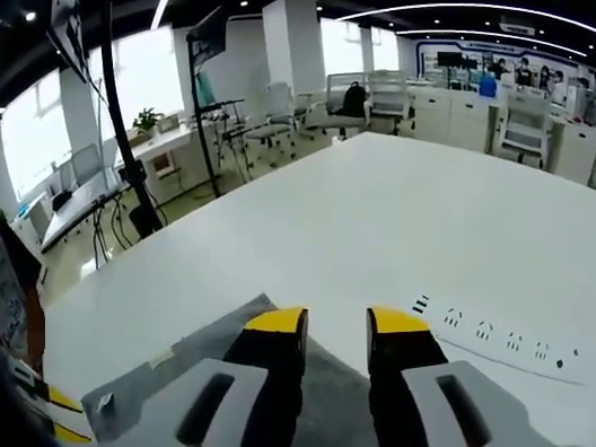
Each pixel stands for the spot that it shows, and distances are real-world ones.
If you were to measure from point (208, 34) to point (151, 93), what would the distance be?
273.2 cm

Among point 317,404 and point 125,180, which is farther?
point 125,180

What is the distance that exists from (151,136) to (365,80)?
2.47 metres

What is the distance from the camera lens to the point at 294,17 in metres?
2.93

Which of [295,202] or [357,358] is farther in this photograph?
[295,202]

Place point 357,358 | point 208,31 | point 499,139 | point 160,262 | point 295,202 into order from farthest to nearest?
point 499,139 → point 208,31 → point 295,202 → point 160,262 → point 357,358

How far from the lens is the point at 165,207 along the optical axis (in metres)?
2.48

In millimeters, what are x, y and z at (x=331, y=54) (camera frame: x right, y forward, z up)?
(637, 4372, 3779)

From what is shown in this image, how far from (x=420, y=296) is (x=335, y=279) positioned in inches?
4.31

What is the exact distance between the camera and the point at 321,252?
35.0 centimetres

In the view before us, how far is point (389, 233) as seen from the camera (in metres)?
0.35

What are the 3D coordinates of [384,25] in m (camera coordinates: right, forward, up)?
(2.208, 4.609, 5.483)

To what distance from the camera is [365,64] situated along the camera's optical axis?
16.480ft

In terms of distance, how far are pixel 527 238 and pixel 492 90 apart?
9.288 feet

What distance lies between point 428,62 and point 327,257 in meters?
7.15

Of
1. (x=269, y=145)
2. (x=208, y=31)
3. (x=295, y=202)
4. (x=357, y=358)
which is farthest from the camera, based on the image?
(x=269, y=145)

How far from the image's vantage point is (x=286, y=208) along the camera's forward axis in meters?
0.47

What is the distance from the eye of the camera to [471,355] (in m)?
0.17

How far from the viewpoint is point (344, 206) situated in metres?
0.44

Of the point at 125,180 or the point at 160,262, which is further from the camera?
the point at 125,180

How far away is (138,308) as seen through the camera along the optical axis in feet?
0.98

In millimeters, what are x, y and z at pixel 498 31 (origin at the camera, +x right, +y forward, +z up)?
(4823, 2787, 4769)

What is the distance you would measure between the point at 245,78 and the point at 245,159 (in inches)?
82.49
